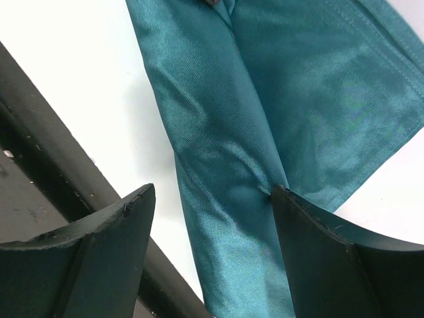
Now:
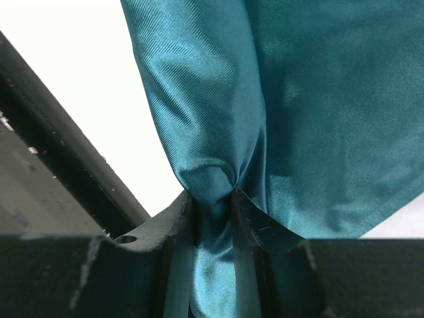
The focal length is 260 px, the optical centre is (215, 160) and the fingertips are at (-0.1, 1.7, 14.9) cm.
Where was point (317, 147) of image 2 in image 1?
[293, 143]
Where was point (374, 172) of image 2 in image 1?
[336, 163]
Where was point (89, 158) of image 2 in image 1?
[67, 163]
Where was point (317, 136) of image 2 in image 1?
[295, 133]
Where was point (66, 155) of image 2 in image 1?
[42, 160]
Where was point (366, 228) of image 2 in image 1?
[331, 210]
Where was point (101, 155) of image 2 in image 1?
[88, 157]
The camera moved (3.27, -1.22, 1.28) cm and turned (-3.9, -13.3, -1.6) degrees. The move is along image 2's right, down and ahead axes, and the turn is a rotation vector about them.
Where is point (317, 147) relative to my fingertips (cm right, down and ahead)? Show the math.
Match in image 1: (293, 143)
Lens distortion: small
Without the rotation = (293, 143) rotated by (3.9, 13.3, 1.6) degrees = (367, 126)
Parallax in x = 367 − 317 = 50 px
Pixels from centre = 367 − 215 = 152 px
Depth = (focal length × move right − pixels from centre × move ahead) / parallax = (260 × 3.27 − 152 × 1.28) / 50 = (850.2 − 194.56) / 50 = 655.64 / 50 = 13.1 cm
Right of the camera = (x − centre x) × depth / focal length = (317 − 215) × 13.1 / 260 = 5.1 cm
Down from the camera = (y − centre y) × depth / focal length = (147 − 160) × 13.1 / 260 = -0.7 cm
Offset = (right, down, depth) − fingertips = (5.1, -0.7, 13.1) − (-0.1, 1.7, 14.9) = (5.2, -2.4, -1.8) cm
Between the fingers? no
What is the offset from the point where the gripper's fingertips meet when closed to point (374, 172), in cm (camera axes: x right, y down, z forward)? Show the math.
Match in image 1: (336, 163)
Lens distortion: small
Without the rotation = (336, 163) rotated by (3.9, 13.3, 1.6) degrees = (420, 149)
Parallax in x = 420 − 374 = 46 px
Pixels from centre = 420 − 215 = 205 px
Depth = (focal length × move right − pixels from centre × move ahead) / parallax = (260 × 3.27 − 205 × 1.28) / 46 = (850.2 − 262.4) / 46 = 587.8 / 46 = 12.8 cm
Right of the camera ≈ 8.0 cm
Down from the camera ≈ 0.6 cm
Offset = (right, down, depth) − fingertips = (8.0, 0.6, 12.8) − (-0.1, 1.7, 14.9) = (8.1, -1.1, -2.1) cm
Between the fingers? no
